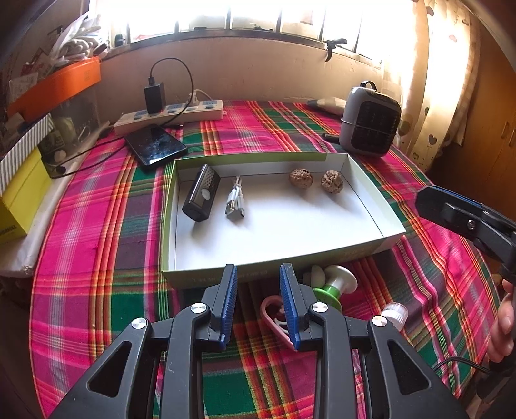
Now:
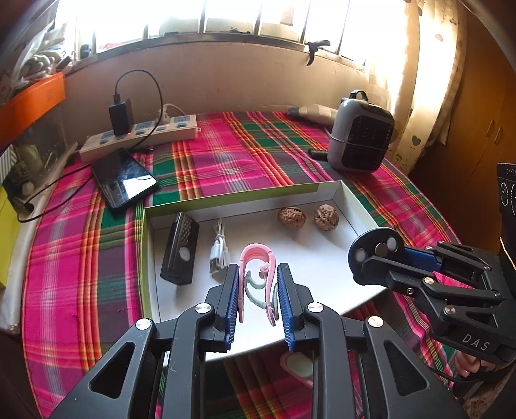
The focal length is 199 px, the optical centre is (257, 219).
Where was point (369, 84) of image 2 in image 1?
[384, 81]
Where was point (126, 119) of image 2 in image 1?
[160, 99]
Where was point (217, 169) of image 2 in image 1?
[239, 142]
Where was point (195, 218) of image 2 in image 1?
[217, 172]
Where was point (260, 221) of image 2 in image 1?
[273, 180]
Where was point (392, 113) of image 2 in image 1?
[405, 107]
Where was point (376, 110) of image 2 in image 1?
[383, 97]
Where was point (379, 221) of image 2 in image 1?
[384, 195]
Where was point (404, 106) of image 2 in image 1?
[415, 100]
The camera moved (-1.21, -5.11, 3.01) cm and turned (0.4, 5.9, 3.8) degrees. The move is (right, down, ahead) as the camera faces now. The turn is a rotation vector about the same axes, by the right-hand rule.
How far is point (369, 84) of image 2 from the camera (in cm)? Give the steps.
In image 1: (384, 81)
Lens distortion: too large to triangulate
Depth by eye ≈ 41.4 cm
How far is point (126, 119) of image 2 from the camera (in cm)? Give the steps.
In image 1: (160, 99)
Lens distortion: too large to triangulate
Depth by eye ≈ 27.9 cm
